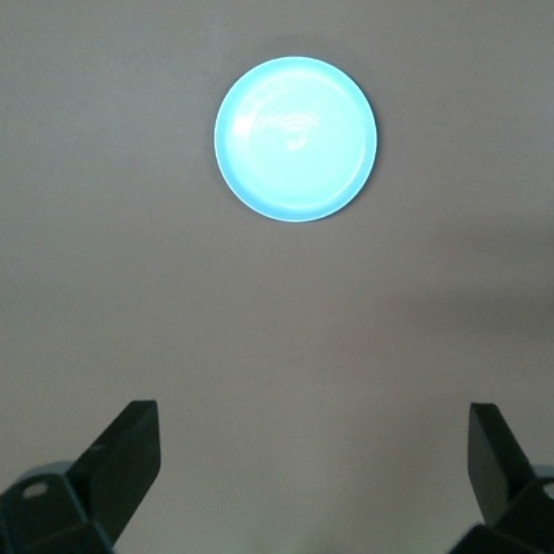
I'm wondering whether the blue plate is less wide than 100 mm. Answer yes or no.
no
